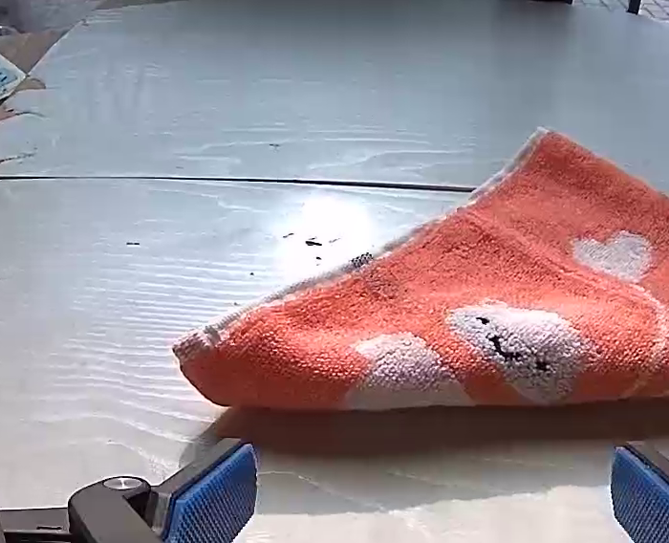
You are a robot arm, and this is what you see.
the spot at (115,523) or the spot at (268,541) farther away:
the spot at (268,541)
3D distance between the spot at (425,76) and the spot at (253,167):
16.2 cm
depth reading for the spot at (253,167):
39.5 cm
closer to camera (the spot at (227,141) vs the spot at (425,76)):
the spot at (227,141)
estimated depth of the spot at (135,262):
33.6 cm
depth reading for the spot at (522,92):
47.1 cm
